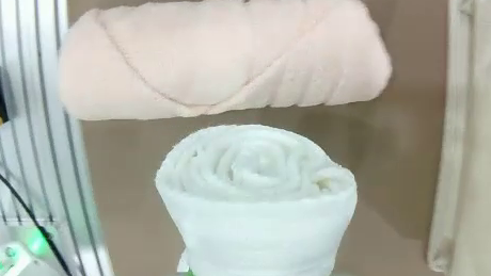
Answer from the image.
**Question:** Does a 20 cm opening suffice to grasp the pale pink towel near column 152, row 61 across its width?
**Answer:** Yes.

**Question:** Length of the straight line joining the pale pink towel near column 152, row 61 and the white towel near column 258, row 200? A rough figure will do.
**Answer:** About 16 cm.

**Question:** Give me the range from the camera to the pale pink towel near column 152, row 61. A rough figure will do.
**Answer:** About 22 cm.

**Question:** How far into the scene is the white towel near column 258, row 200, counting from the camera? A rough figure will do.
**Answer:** About 10 cm.

